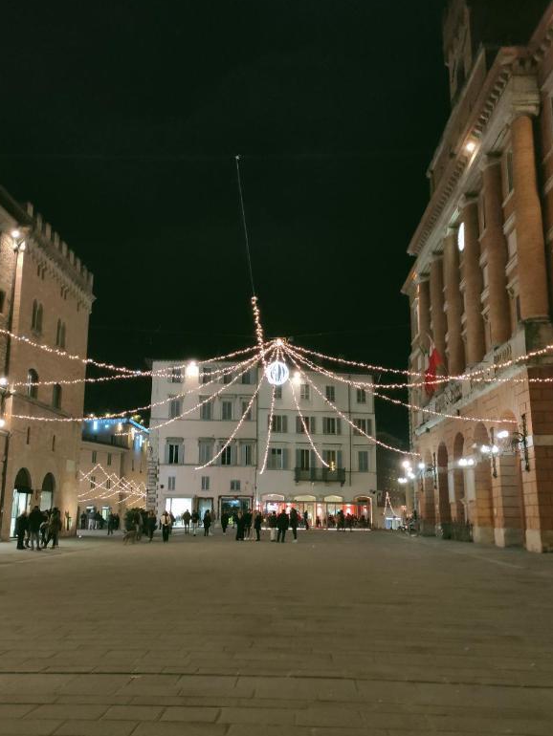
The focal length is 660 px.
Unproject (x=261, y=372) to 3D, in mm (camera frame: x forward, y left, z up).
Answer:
(58922, 1325, -412)

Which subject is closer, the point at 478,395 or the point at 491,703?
the point at 491,703

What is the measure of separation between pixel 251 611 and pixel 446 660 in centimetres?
375

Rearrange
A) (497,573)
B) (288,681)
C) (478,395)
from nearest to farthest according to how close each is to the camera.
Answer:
(288,681), (497,573), (478,395)

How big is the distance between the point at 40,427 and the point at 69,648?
84.7 feet

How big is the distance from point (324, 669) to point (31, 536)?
2106cm

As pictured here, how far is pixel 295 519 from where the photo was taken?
3396cm

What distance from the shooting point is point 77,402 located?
3680 centimetres

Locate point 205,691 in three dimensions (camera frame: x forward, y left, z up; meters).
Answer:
(5.42, 0.60, -2.71)

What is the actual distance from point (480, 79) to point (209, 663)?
30.5m

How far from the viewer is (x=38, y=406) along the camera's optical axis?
30.9 m

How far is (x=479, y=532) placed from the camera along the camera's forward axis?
1140 inches

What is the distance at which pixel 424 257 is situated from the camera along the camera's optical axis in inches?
1582

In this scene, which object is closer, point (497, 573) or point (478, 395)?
point (497, 573)

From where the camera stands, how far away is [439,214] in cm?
3628

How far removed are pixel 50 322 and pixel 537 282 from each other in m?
22.3

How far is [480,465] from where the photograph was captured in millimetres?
29175

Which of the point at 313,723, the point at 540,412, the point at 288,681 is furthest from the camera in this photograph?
the point at 540,412

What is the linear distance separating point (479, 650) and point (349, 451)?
51.5 metres

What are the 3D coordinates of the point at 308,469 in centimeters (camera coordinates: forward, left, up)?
(5721, -278, -887)

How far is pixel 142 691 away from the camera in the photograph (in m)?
5.39

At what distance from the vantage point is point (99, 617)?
9.10 meters
